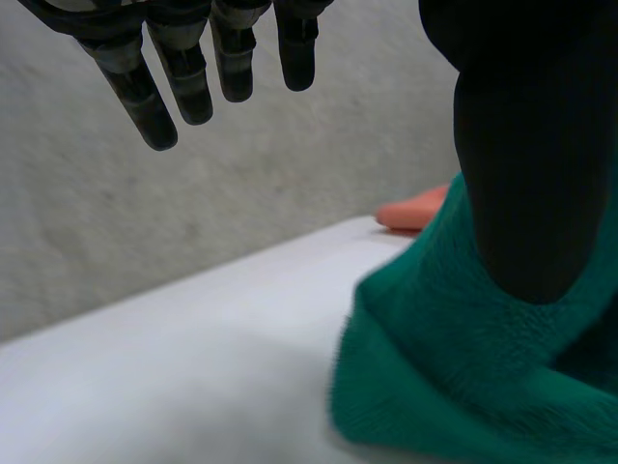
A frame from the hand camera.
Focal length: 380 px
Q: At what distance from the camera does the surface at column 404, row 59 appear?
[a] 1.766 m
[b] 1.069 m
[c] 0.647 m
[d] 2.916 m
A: [b] 1.069 m
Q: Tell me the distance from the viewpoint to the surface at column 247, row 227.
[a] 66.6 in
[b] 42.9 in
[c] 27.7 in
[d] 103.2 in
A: [c] 27.7 in
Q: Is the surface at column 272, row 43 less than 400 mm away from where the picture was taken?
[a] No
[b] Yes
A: [a] No
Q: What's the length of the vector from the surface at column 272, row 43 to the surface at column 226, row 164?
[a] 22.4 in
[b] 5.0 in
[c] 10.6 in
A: [c] 10.6 in
